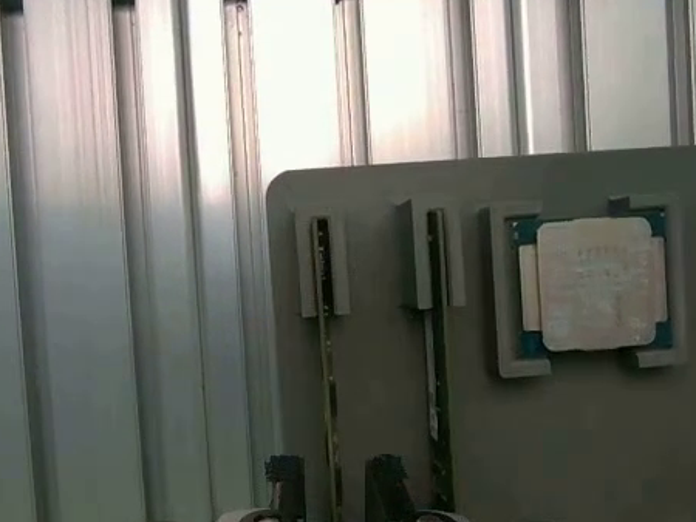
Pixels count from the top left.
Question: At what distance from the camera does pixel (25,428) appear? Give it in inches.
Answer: Its depth is about 8.1 inches.

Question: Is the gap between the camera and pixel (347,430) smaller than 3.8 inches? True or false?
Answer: false

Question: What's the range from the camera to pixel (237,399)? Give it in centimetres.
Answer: Approximately 21.5 centimetres.

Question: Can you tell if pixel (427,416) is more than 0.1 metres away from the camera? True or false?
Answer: true

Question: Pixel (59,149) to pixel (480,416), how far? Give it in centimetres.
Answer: Around 17.7 centimetres.

